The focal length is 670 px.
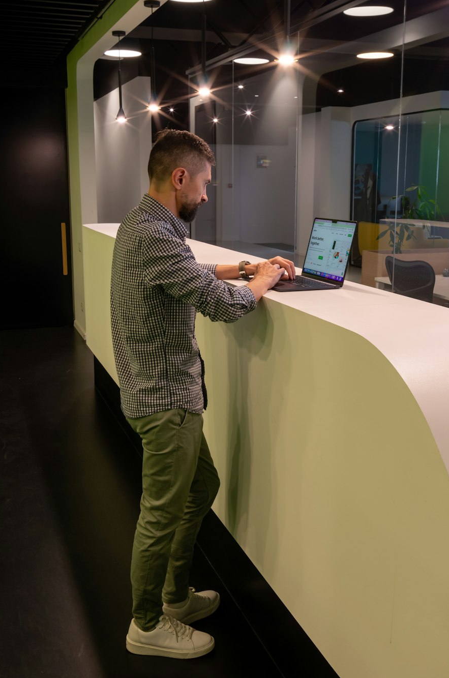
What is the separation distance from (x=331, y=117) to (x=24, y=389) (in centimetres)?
375

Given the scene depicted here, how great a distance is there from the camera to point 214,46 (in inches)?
334

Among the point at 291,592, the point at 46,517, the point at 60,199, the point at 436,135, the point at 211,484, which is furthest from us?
the point at 60,199

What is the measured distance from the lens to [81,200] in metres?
6.89

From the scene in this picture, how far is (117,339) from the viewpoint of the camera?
2.26 m

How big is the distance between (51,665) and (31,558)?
2.45 feet

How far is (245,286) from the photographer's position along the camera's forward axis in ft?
6.81

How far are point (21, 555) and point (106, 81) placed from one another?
7.23 metres

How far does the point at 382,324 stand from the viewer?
167 cm

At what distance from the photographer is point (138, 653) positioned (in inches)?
93.1

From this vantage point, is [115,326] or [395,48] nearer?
[115,326]

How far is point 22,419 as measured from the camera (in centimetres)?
479

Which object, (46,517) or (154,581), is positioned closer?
(154,581)

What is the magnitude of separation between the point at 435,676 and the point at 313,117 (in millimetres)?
5906

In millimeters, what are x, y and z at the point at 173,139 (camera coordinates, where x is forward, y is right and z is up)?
(2092, -161, 625)

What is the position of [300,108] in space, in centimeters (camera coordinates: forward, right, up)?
(663, 76, 230)

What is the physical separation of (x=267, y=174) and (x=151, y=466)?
18.5ft

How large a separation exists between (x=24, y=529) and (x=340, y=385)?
217cm

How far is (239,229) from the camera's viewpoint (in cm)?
781

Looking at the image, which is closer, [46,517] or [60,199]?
[46,517]

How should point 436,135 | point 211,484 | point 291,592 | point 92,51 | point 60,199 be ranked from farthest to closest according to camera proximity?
point 60,199, point 92,51, point 436,135, point 211,484, point 291,592

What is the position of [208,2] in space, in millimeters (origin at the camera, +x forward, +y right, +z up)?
(7811, -191, 3952)

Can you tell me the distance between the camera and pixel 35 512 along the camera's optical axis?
3439 millimetres
